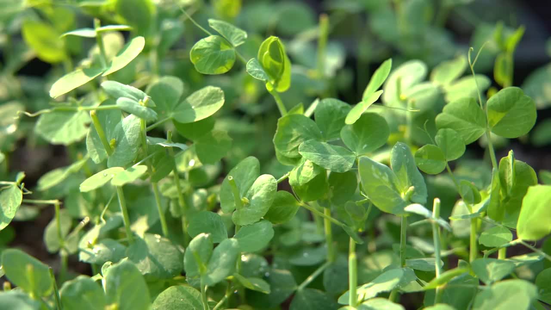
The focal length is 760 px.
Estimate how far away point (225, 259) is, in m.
0.333
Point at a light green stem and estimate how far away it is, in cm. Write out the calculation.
Location: (352, 274)
Edges: (351, 237), (353, 306)
Span in the image = √((353 − 351)² + (306 − 237)²) = 69 px
True span ≈ 2.9 cm
Distance = focal length × true span / span in the image = 760 × 2.9 / 69 = 31.9 cm
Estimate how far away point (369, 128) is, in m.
0.377
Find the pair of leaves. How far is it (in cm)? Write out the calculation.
Location: (94, 72)
Edges: (49, 94), (144, 44)
Span in the image = √((144 − 49)² + (94 − 44)²) = 107 px
True span ≈ 5.4 cm
Distance = focal length × true span / span in the image = 760 × 5.4 / 107 = 38.4 cm
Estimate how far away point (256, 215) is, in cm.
35.2
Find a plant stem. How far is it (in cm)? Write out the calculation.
Location: (436, 246)
Edges: (436, 198), (437, 302)
Span in the image = √((437 − 436)² + (302 − 198)²) = 104 px
True span ≈ 4.5 cm
Distance = focal length × true span / span in the image = 760 × 4.5 / 104 = 32.9 cm
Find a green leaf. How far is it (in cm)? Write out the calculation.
Location: (376, 286)
Edges: (338, 302), (403, 273)
Span in the image = √((403 − 338)² + (302 − 273)²) = 71 px
True span ≈ 3.1 cm
Distance = focal length × true span / span in the image = 760 × 3.1 / 71 = 33.2 cm
